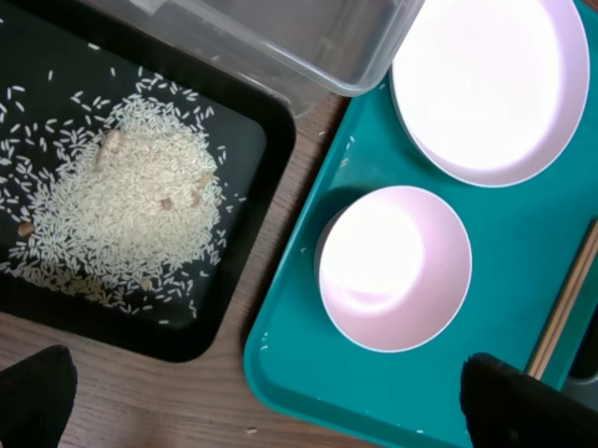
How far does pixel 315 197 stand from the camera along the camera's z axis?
1.023 feet

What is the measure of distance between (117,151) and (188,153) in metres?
0.05

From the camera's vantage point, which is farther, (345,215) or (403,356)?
(403,356)

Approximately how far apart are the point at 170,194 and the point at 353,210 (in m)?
0.14

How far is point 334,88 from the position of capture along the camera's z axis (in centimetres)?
21.5

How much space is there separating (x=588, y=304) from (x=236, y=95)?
381mm

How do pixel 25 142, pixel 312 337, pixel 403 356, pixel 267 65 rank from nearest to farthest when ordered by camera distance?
1. pixel 267 65
2. pixel 25 142
3. pixel 312 337
4. pixel 403 356

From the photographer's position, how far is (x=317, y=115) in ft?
1.04

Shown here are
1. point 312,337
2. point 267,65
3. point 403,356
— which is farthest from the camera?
point 403,356

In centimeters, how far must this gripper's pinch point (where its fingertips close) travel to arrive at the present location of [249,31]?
16.7

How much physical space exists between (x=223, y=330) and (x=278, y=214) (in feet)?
0.33

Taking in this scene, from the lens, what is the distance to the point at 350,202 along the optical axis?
1.082 ft

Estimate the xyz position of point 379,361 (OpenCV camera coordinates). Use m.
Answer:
(0.068, 0.118, 0.351)

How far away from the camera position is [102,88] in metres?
0.27

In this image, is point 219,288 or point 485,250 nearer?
point 219,288

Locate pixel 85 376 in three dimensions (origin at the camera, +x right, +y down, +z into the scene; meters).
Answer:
(-0.155, 0.111, 0.282)

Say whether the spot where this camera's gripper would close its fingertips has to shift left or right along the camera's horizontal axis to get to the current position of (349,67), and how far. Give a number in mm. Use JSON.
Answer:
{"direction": "right", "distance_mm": 37}

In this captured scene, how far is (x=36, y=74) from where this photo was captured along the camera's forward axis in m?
0.25

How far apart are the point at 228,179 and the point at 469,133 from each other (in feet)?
0.69

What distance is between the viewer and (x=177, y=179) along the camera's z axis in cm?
28.5

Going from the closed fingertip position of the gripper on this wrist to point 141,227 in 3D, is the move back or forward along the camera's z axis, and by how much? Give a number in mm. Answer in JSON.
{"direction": "forward", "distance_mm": 186}

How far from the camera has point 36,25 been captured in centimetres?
25.0

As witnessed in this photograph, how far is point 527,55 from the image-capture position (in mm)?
366

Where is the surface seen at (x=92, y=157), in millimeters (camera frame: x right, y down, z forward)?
(-141, -46, 267)

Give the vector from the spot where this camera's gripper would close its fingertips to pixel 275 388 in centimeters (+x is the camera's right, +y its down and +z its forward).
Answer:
(-1.1, 9.8, 22.7)

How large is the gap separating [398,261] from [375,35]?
17.6 centimetres

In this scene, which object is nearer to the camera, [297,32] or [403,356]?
[297,32]
